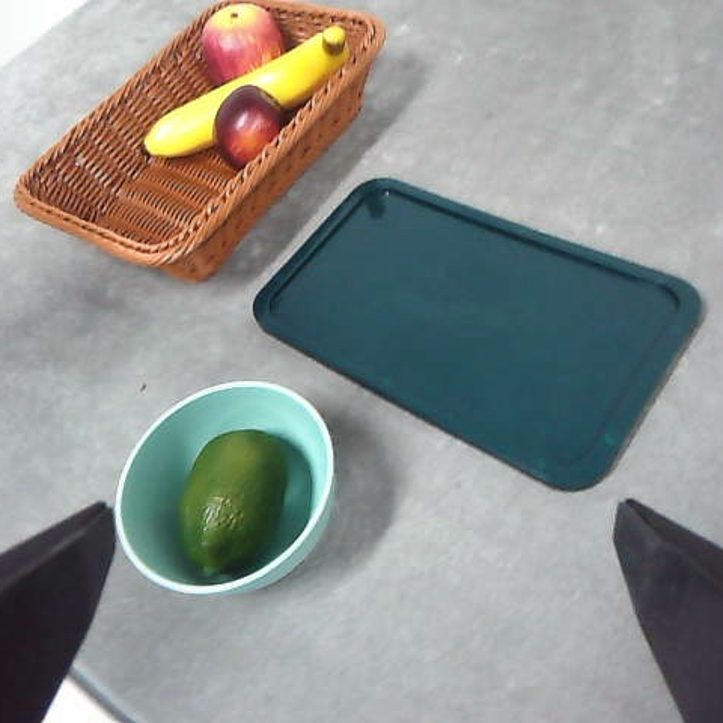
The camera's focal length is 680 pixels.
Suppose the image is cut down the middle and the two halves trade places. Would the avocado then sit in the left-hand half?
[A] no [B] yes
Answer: [A]
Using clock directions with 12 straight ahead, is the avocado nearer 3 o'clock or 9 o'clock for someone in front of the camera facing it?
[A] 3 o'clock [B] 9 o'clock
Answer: [A]
